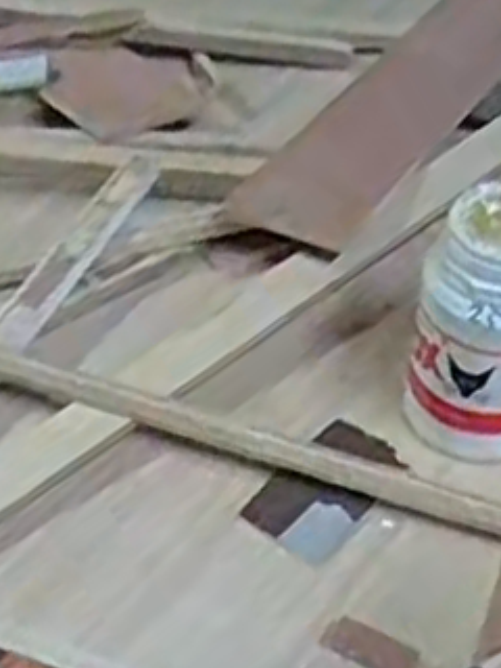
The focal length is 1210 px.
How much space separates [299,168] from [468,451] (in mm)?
190

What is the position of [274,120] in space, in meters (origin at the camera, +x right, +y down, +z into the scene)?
(0.017, -0.147, 0.873)

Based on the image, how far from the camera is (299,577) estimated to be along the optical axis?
0.587m

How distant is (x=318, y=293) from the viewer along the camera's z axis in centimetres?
70.8

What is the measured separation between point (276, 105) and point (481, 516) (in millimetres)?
391

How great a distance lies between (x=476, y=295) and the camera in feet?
1.900

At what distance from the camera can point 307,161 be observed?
0.719m

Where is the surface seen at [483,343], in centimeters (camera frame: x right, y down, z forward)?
(11.3, 0.5, 59.1)

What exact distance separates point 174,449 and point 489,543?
0.172 m

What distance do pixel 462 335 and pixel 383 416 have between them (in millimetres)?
97

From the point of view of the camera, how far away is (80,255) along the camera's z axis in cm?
70.9

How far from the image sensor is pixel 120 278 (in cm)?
73.5

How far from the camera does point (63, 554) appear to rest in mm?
590

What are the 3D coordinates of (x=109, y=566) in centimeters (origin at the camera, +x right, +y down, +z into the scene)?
(-6.9, 11.3, 58.6)

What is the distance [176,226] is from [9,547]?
9.74 inches

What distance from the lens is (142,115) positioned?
2.877 ft

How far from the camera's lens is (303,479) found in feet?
2.057
